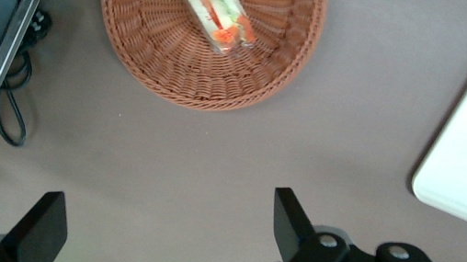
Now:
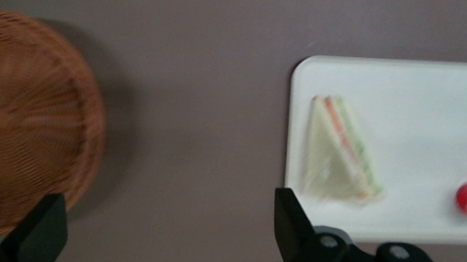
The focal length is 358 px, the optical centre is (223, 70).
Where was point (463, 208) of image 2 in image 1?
out of view
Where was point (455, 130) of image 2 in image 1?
out of view
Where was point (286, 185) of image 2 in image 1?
[428, 151]
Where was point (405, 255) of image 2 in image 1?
on the gripper
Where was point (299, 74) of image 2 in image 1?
out of view
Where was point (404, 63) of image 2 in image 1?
out of view
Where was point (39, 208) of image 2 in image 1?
on the gripper
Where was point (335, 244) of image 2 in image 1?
on the gripper
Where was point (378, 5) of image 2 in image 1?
out of view
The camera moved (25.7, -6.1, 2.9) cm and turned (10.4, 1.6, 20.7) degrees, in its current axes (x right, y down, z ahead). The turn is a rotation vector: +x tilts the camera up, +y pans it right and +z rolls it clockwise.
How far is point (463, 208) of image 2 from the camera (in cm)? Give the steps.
Same point in image 1: out of view, so can't triangulate
Depth: about 51.6 cm
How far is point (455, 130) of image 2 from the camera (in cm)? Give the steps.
Same point in image 1: out of view, so can't triangulate
Depth: about 52.3 cm
